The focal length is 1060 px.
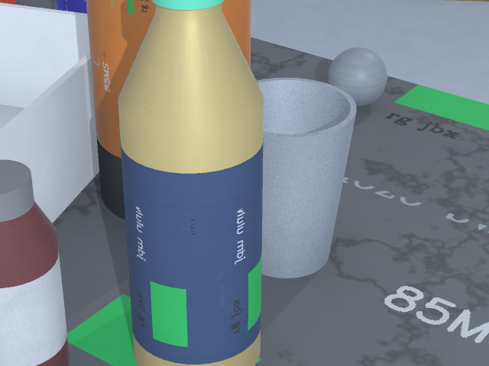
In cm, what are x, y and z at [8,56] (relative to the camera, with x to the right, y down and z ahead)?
(-15.5, -8.3, 70.1)

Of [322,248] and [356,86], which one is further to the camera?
[356,86]

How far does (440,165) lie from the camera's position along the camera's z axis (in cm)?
65.5

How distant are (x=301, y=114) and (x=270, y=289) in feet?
0.307

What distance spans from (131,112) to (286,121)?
0.518 feet

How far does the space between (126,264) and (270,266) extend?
77mm

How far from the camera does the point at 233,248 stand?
0.444 metres

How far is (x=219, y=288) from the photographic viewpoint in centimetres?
45.1

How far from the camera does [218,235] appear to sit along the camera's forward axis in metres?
0.437

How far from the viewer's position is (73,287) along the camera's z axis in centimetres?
54.4

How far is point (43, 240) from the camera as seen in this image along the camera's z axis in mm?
448

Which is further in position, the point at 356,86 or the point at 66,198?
the point at 356,86

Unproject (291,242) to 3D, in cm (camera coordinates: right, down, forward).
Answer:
(2.4, 3.0, 53.7)

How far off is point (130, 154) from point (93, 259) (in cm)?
15.0

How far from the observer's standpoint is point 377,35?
2.840 m

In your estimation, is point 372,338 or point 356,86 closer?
point 372,338

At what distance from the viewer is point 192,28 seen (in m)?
0.406
